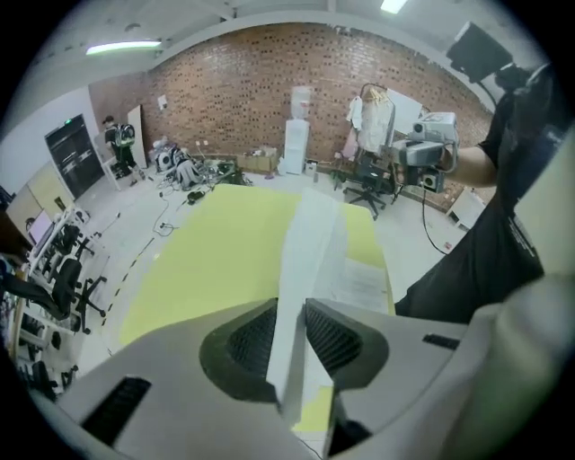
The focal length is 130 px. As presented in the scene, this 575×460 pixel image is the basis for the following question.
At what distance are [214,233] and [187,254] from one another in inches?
3.75

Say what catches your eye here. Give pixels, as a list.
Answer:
- white page block (309, 242)

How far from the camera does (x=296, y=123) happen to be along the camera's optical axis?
1.67 m

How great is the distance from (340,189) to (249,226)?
197.8cm

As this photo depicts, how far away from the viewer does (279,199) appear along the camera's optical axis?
0.46 meters

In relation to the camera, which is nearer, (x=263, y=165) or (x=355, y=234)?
(x=355, y=234)

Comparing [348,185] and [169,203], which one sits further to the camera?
[348,185]

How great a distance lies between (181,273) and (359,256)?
1.502ft

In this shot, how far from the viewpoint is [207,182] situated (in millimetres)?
1866

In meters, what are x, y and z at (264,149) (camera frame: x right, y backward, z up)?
(-0.453, -2.092, 1.391)

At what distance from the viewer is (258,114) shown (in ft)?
6.10

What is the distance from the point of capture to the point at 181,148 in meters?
2.30

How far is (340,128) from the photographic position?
1.77 metres

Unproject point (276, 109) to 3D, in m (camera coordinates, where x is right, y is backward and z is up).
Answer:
(-0.243, -1.761, 1.979)

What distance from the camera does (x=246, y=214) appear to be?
1.353 ft

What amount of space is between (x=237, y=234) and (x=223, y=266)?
0.10 m

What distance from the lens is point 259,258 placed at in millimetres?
325
